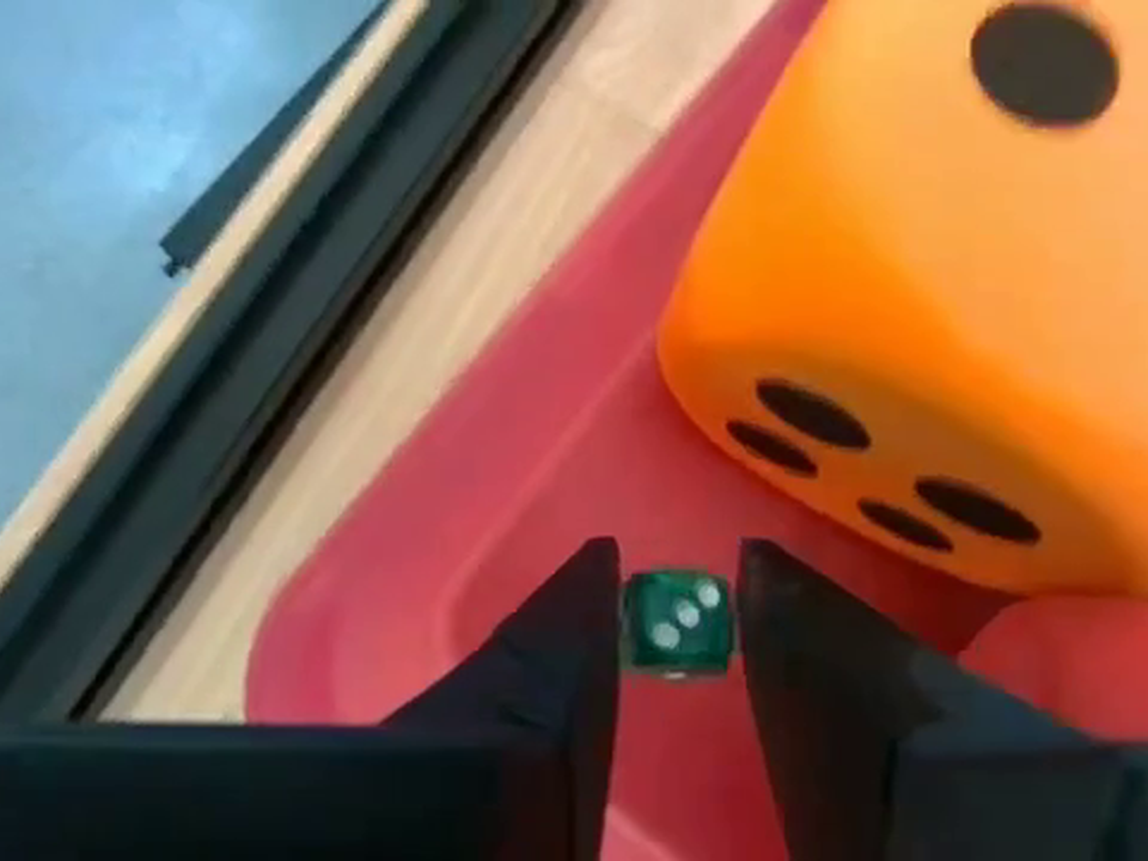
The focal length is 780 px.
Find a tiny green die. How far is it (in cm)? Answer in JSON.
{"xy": [670, 630], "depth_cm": 9.6}
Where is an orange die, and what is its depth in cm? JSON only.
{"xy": [1022, 288], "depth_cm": 7.8}
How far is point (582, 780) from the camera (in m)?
0.065
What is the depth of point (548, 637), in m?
0.074
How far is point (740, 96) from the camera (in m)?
0.169
